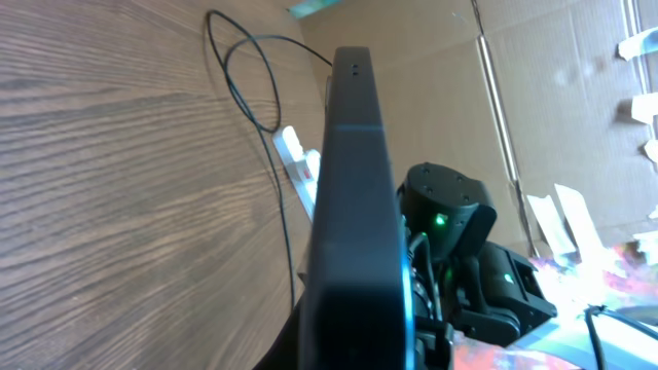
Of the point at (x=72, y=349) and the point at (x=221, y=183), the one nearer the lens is the point at (x=72, y=349).
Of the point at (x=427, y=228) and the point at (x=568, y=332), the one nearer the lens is the point at (x=427, y=228).
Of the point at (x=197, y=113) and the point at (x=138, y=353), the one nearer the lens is the point at (x=138, y=353).
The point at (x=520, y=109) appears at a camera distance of 84.0 cm.
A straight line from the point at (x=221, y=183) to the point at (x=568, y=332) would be 39.5 cm long.
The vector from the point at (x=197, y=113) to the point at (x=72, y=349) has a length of 27.9 cm.
